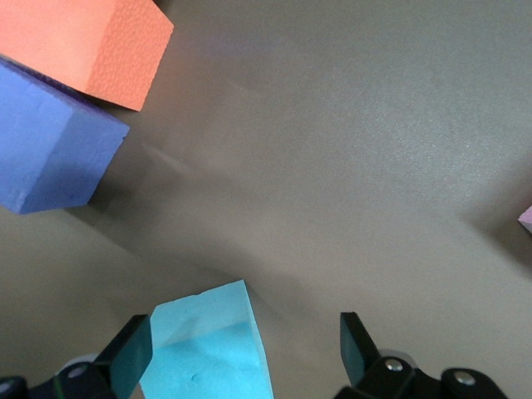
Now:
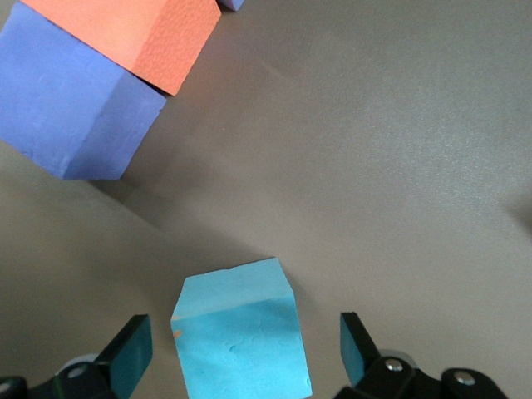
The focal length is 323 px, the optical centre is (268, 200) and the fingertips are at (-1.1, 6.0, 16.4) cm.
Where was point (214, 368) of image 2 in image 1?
[178, 397]
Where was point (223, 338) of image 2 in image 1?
[184, 368]
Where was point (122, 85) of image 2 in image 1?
[75, 122]
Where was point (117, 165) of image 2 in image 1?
[82, 193]
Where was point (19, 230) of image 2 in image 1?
out of view
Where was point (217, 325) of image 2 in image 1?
[179, 355]
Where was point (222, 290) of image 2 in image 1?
[186, 319]
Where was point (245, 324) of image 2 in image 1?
[205, 353]
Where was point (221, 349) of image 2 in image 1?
[183, 378]
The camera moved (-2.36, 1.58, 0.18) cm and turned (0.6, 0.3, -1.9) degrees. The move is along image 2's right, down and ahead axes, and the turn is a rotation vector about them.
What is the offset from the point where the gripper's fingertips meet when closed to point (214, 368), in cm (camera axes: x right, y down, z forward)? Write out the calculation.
Match in image 1: (178, 397)
Lens distortion: small
Without the rotation = (178, 397) rotated by (-0.6, -0.3, 1.9) degrees = (169, 399)
Shift in x = 169 - 214 = -45 px
Pixels from centre = 169 - 268 = -99 px
Depth = (focal length * move right - pixels from centre * move ahead) / shift = (323 * (-2.36) - (-99) * 0.18) / (-45) = (-762.28 - (-17.82)) / (-45) = -744.46 / (-45) = 16.5 cm
Right of the camera = (x - centre x) * depth / focal length = (214 - 268) * 16.5 / 323 = -2.8 cm
Down from the camera = (y - centre y) * depth / focal length = (368 - 200) * 16.5 / 323 = 8.6 cm
Offset = (right, down, depth) - fingertips = (-2.8, 8.6, 16.5) - (-1.1, 6.0, 16.4) = (-1.7, 2.6, 0.1) cm
If I closed now, would that point be between the fingertips? no
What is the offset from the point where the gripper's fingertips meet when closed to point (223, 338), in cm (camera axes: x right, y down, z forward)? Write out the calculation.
Match in image 1: (184, 368)
Lens distortion: small
Without the rotation = (184, 368) rotated by (-0.6, -0.3, 1.9) degrees = (176, 370)
Shift in x = 176 - 223 = -47 px
Pixels from centre = 176 - 268 = -92 px
Depth = (focal length * move right - pixels from centre * move ahead) / shift = (323 * (-2.36) - (-92) * 0.18) / (-47) = (-762.28 - (-16.56)) / (-47) = -745.72 / (-47) = 15.9 cm
Right of the camera = (x - centre x) * depth / focal length = (223 - 268) * 15.9 / 323 = -2.2 cm
Down from the camera = (y - centre y) * depth / focal length = (338 - 200) * 15.9 / 323 = 6.8 cm
Offset = (right, down, depth) - fingertips = (-2.2, 6.8, 15.9) - (-1.1, 6.0, 16.4) = (-1.1, 0.8, -0.5) cm
If I closed now, would that point be between the fingertips? yes
